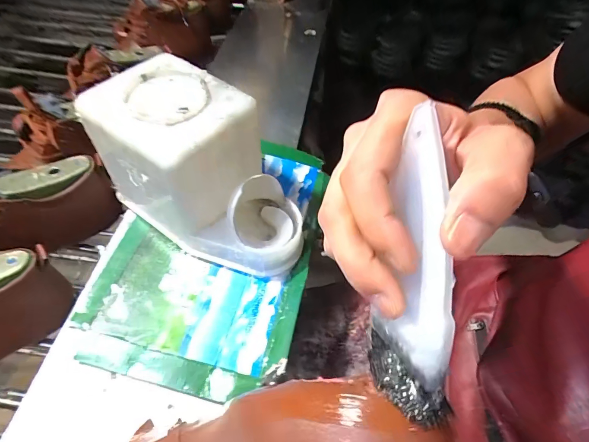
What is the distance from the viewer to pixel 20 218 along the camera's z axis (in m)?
0.410

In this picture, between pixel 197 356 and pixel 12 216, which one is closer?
pixel 197 356

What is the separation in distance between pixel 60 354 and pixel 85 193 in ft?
0.653

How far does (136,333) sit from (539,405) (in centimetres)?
39.0

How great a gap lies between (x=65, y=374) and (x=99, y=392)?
4.1cm

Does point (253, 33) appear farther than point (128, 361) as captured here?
Yes

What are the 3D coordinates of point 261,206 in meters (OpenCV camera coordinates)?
(-0.044, -0.019, 0.449)

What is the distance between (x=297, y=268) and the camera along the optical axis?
422mm

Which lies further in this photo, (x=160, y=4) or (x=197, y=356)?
(x=160, y=4)

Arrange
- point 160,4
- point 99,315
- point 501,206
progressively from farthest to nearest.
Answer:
point 160,4
point 99,315
point 501,206

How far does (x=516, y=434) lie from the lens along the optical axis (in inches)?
12.29

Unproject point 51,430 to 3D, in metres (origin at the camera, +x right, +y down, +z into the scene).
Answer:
(-0.233, 0.201, 0.329)

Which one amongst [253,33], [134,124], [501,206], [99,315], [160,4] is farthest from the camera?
[253,33]

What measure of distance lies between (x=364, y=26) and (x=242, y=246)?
0.858m

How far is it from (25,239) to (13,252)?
0.279 ft

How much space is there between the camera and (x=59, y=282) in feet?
1.318

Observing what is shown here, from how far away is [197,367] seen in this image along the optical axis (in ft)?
1.173

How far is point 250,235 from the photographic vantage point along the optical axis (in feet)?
1.354

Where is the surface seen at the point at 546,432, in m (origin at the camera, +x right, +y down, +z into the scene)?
(0.210, 0.176, 0.285)

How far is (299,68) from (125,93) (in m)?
0.871

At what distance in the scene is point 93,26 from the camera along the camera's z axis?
3.717 ft

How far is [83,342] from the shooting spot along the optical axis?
0.363 m

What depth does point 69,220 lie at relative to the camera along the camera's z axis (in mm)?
458
